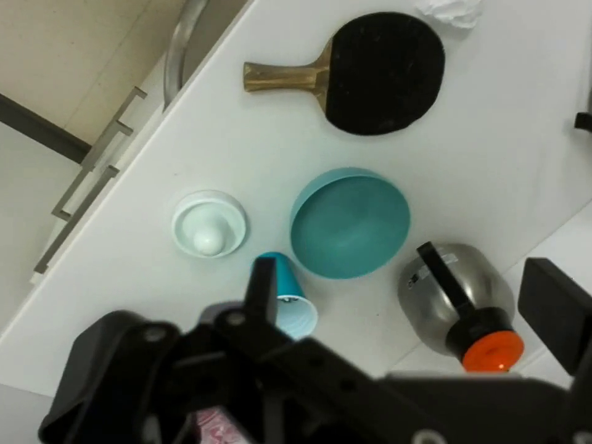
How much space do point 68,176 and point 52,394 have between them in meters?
0.76

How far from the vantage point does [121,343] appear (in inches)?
4.17

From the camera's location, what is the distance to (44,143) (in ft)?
4.62

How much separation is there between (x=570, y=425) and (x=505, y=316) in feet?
2.14

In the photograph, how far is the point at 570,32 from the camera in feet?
1.98

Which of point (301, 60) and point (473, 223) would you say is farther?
point (473, 223)

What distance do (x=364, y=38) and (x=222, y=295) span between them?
1.414ft

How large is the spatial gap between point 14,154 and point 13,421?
82.4 cm

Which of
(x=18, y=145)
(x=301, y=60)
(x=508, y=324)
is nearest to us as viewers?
(x=301, y=60)

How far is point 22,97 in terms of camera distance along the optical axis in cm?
141.4

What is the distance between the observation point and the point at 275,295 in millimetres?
142

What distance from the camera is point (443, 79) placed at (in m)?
0.60

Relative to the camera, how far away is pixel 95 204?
611mm

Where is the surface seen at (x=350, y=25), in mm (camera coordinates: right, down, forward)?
(65, -232, 533)

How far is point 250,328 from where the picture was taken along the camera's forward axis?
11.1cm

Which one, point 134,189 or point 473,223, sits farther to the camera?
point 473,223

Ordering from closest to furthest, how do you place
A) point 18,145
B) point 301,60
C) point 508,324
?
point 301,60
point 508,324
point 18,145

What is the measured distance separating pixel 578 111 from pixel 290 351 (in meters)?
0.75

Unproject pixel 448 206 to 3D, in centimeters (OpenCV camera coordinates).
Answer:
(24.9, -2.5, 72.8)

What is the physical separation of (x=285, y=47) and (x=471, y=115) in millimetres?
290

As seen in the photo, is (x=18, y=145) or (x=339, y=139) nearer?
(x=339, y=139)

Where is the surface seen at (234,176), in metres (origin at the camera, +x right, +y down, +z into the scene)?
(-0.083, -0.062, 0.618)

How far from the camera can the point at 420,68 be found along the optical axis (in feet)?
1.90
